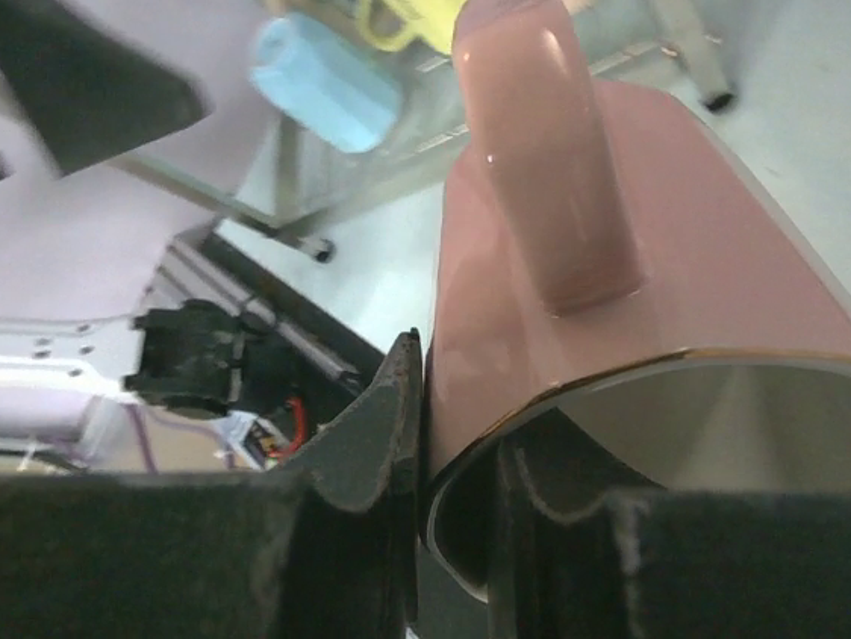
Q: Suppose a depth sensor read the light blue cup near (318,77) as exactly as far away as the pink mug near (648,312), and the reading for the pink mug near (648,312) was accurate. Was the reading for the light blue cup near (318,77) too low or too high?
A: too low
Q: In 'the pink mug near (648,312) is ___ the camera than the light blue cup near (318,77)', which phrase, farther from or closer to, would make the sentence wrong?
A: farther from
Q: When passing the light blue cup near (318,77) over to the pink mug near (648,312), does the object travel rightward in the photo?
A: yes
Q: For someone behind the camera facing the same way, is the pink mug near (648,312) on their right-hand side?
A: yes
